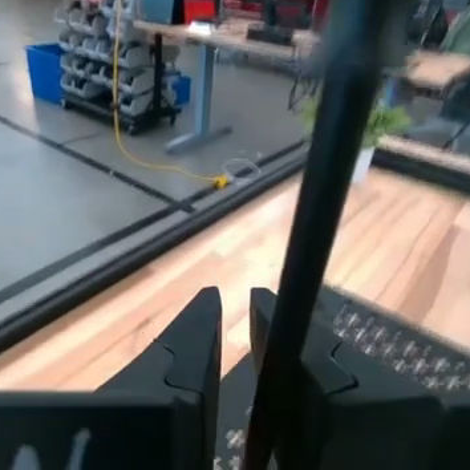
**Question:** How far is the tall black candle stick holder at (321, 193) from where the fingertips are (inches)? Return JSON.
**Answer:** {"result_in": 2.2}

